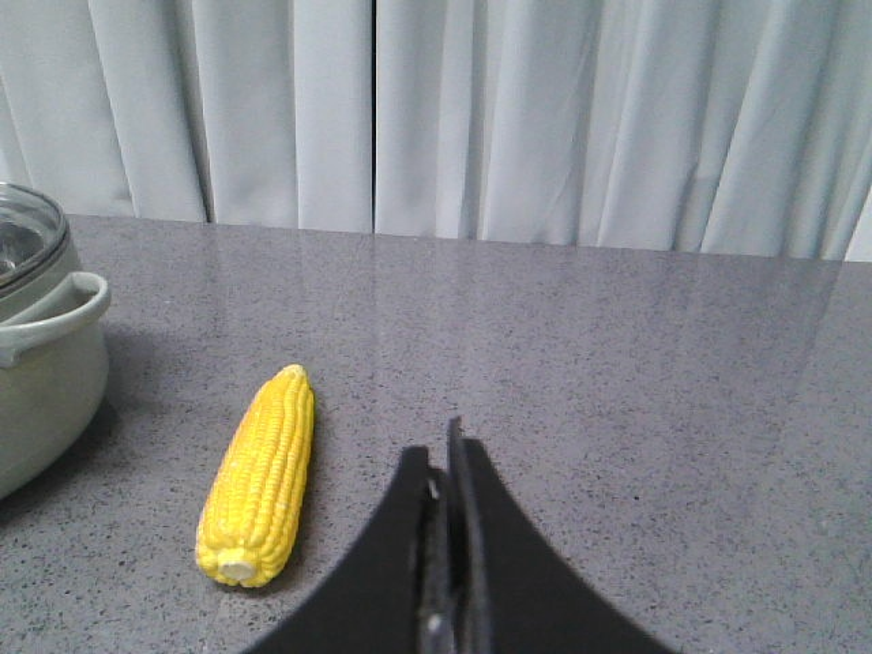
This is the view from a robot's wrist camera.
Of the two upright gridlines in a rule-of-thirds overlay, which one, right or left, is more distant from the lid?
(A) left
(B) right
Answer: B
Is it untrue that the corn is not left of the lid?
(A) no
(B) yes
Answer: A
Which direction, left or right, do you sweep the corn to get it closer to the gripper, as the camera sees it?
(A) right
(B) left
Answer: A
